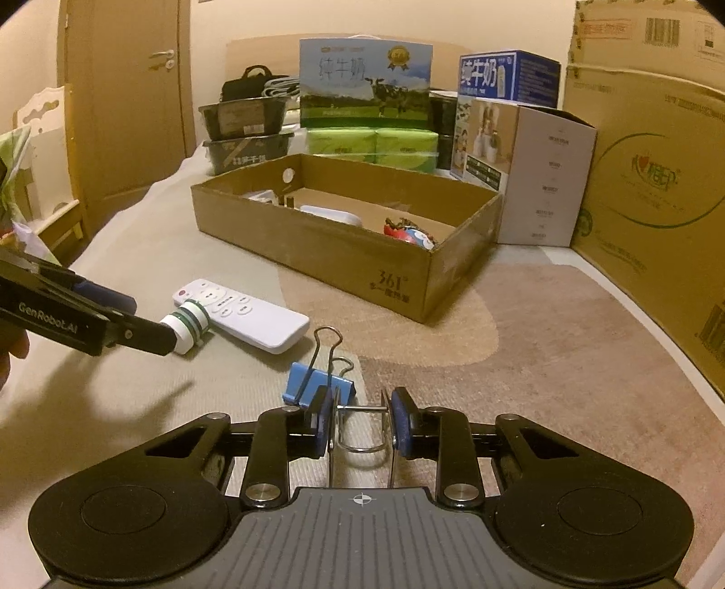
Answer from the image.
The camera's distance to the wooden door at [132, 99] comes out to 1.282 m.
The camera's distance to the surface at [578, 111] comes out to 0.341 m.
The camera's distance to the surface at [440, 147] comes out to 0.696 m.
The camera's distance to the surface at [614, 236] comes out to 0.335 m.
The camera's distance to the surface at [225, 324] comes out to 0.240 m.
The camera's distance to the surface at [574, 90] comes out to 0.334 m.
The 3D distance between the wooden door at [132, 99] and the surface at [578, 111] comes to 2.065 m.
